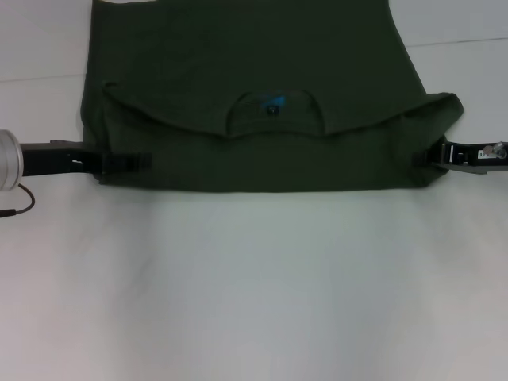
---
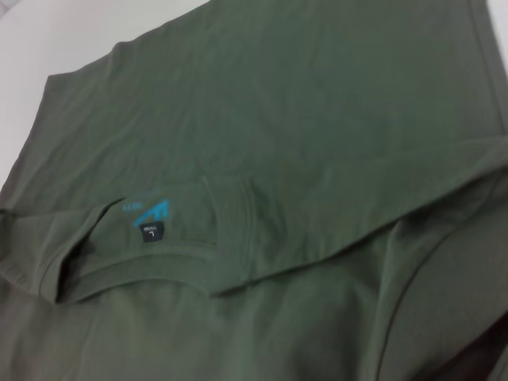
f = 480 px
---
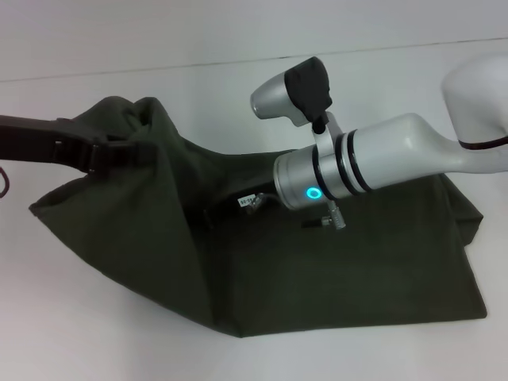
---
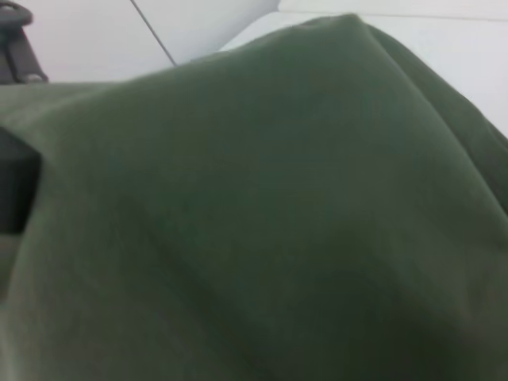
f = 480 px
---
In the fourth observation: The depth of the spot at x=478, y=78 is 36 centimeters.
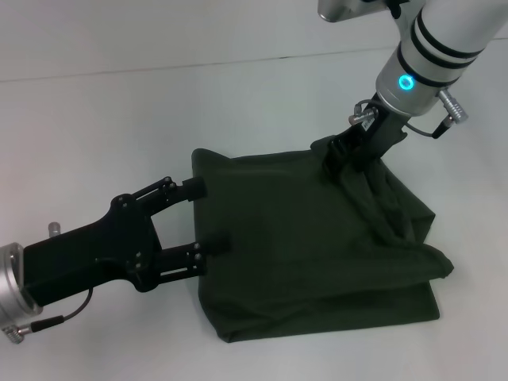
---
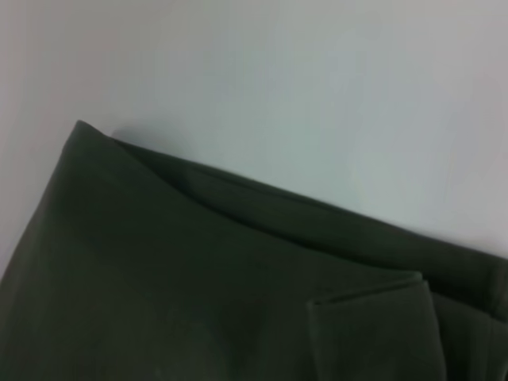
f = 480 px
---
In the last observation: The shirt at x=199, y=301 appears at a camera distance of 25 centimeters.
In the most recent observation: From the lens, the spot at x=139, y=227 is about 27 centimeters away.
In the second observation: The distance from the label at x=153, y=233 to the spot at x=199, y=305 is 9 centimeters.
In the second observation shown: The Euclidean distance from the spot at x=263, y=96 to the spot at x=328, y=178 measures 11 centimeters.
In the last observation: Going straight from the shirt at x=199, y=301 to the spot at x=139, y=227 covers 5 centimeters.
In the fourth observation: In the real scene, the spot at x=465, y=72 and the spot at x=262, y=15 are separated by 41 centimeters, point to point.
